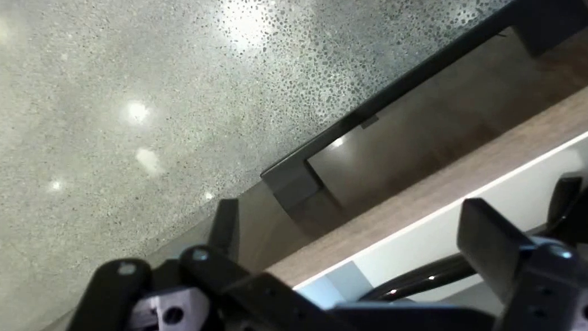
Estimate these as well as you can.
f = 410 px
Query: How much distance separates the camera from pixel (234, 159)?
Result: 115.2 centimeters
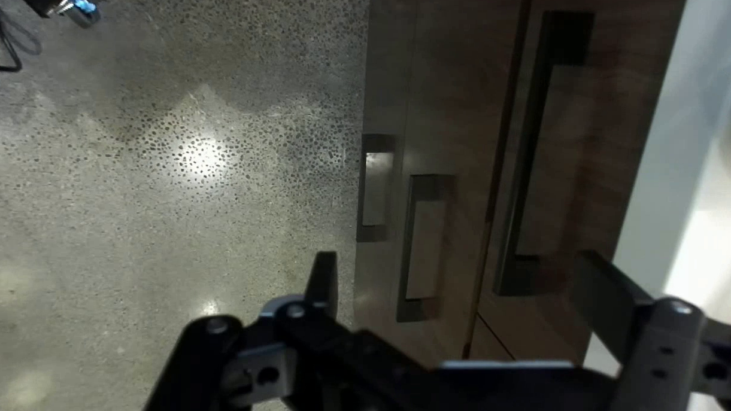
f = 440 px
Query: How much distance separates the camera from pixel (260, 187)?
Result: 106.2 centimeters
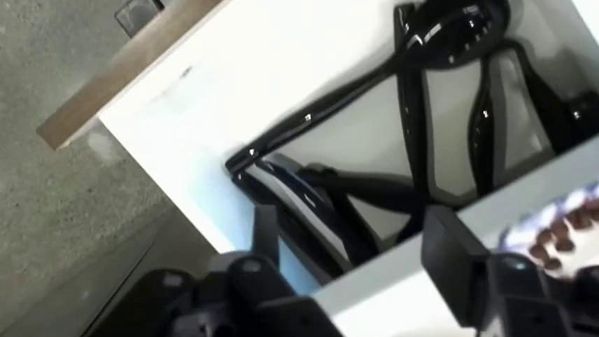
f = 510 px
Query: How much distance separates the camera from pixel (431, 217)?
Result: 16.5 centimeters
